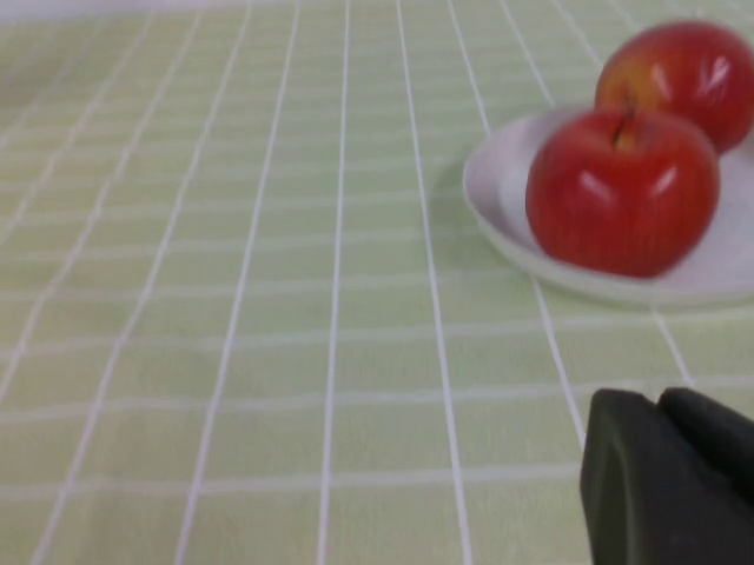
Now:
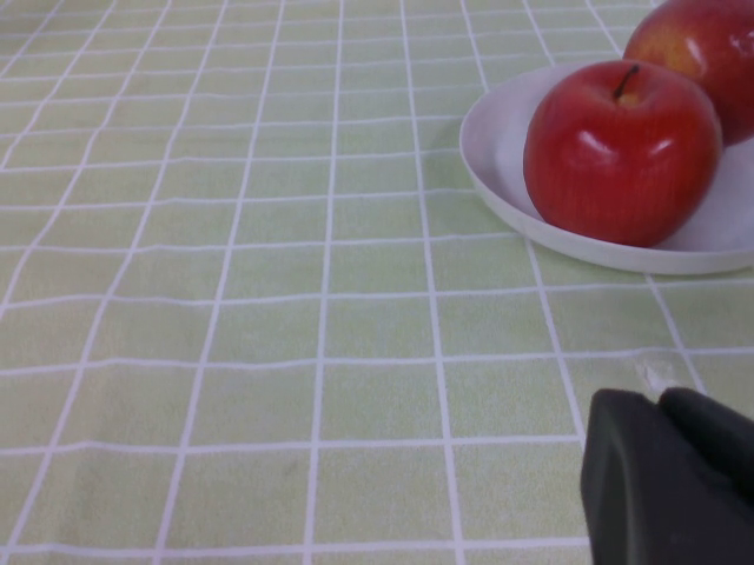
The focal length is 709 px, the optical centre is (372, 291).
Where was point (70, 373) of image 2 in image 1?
[84, 415]
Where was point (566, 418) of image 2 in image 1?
[574, 449]
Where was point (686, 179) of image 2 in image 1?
[684, 212]
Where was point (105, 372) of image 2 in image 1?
[118, 413]
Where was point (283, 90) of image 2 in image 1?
[290, 137]
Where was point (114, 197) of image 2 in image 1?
[128, 243]
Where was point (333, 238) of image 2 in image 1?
[341, 278]
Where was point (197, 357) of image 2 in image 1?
[208, 396]
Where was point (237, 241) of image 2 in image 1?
[247, 284]
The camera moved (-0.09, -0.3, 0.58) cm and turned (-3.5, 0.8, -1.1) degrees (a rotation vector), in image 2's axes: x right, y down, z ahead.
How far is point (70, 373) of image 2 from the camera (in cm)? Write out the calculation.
Match in image 1: (84, 415)
Lens distortion: small
Corrected for the turn = (84, 415) rotated by (3.5, -0.8, 1.1) degrees = (73, 366)
Parallax in y = 366 - 373 = -7 px, too small to triangulate
Estimated depth: about 29.3 cm
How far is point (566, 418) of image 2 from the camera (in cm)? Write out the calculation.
Match in image 1: (574, 449)
Lens distortion: small
Corrected for the turn = (574, 449) rotated by (3.5, -0.8, 1.1) degrees = (558, 407)
Parallax in y = 407 - 418 = -11 px
Pixels from centre = 407 - 291 = 116 px
Depth = (focal length * move down - pixels from centre * move ahead) / parallax = (709 * (-0.3) - 116 * 0.58) / (-11) = (-212.7 - 67.28) / (-11) = -279.98 / (-11) = 25.5 cm
